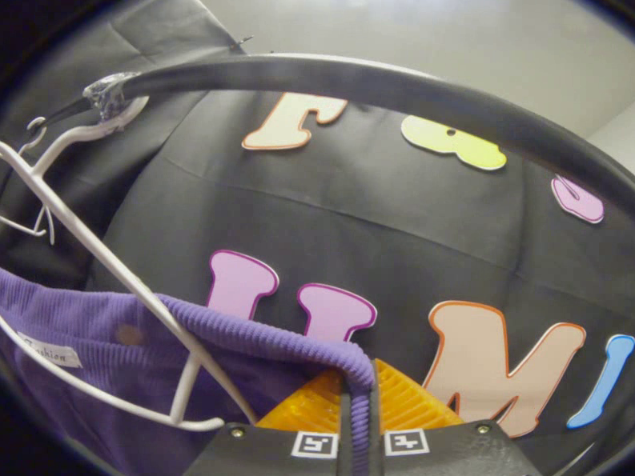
### How far away does the spot at (x=208, y=127) sit from the point where this was shot? Answer in a sentence.
From the viewpoint of this photo, the spot at (x=208, y=127) is 57.8 cm away.

### Is the spot at (x=252, y=200) more in the foreground than the spot at (x=376, y=253)?
No.

### From this vantage point, how far off is the spot at (x=497, y=306)? Answer in a sentence.
The camera's distance to the spot at (x=497, y=306) comes out to 30.6 cm.

### Depth to the spot at (x=403, y=368), please. Answer in a sentence.
From the viewpoint of this photo, the spot at (x=403, y=368) is 30.8 cm away.

### What distance separates the spot at (x=366, y=186) from the camera? Answer in a sentence.
Measured from the camera, the spot at (x=366, y=186) is 43.2 cm away.

### Compute the norm of the vector from the spot at (x=403, y=368) to the spot at (x=376, y=253). Answer in a sentence.
Measured point to point, the spot at (x=403, y=368) and the spot at (x=376, y=253) are 20.2 cm apart.

### What is the distance between the camera and the spot at (x=156, y=213)? Answer in a sentence.
The spot at (x=156, y=213) has a depth from the camera of 49.2 cm.

